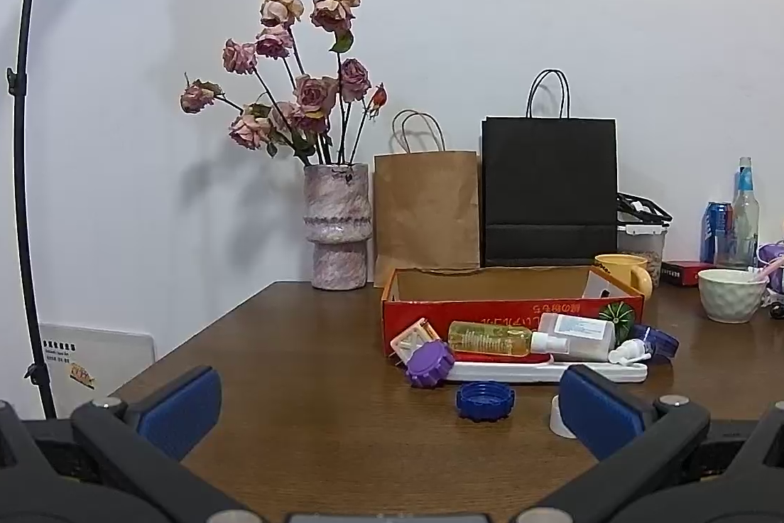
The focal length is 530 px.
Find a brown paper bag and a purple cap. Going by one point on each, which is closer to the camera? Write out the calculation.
Brown paper bag: pixel (427, 215), depth ≈ 101.9 cm
Purple cap: pixel (431, 362), depth ≈ 53.2 cm
Comparison: 53.2 < 101.9
Closer to the camera: purple cap
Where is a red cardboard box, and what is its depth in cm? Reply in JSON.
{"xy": [589, 282], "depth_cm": 81.2}
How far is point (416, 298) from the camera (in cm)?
84.8
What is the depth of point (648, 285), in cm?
77.1
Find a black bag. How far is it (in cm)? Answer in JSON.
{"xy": [550, 183], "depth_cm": 94.4}
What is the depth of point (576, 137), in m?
0.929
